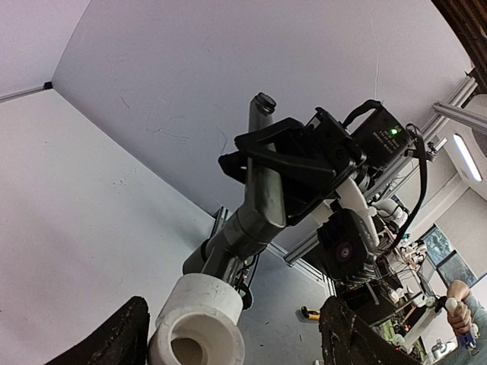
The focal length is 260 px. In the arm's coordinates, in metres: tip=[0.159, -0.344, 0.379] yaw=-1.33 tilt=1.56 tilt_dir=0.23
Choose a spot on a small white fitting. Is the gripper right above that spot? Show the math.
Small white fitting: at (196, 332)
Going straight down, the gripper lands at: (223, 319)
Error right in the image ~ -0.008 m
Error up in the image ~ -0.006 m
Image right, in the arm's axes = (cos(yaw), sin(yaw)) = (cos(-1.33), sin(-1.33)) = (0.238, -0.971)
Image up, in the arm's axes = (-sin(yaw), cos(yaw)) = (0.971, 0.238)
Move = error right * image right + error up * image up = -0.008 * (0.238, -0.971) + (-0.006) * (0.971, 0.238) = (-0.008, 0.006) m
Target = tip + move = (0.159, -0.344) + (-0.008, 0.006) = (0.151, -0.338) m
Length of the move = sqrt((-0.008)**2 + 0.006**2) = 0.010 m
Lined up (within 0.02 m)? 0.010 < 0.02, so yes
